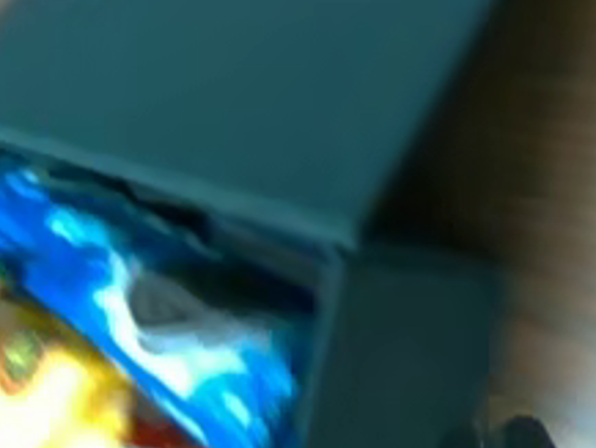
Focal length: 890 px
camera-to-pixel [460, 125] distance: 28.5 cm
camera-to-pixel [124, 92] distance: 28.3 cm
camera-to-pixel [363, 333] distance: 21.8 cm
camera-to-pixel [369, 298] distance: 21.7 cm
